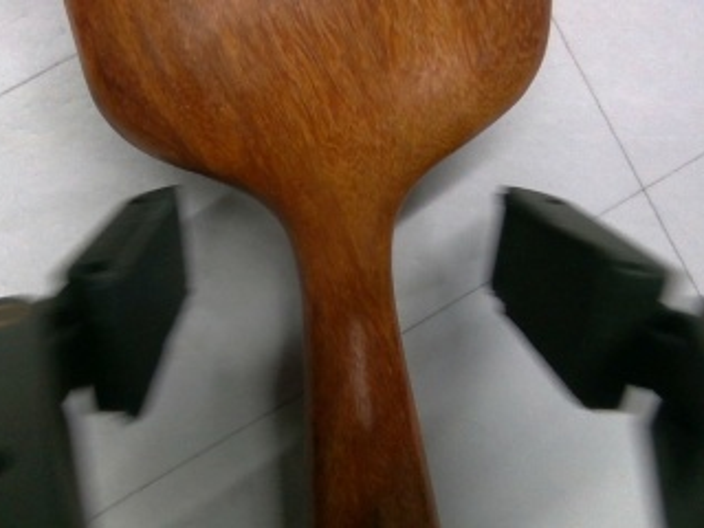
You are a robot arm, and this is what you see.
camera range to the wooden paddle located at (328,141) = 2.8in
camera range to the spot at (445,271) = 4.6in
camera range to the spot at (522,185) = 4.7in
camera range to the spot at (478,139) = 4.6in
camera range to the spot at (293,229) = 3.0in
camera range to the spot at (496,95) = 3.1in
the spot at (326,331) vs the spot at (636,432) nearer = the spot at (326,331)
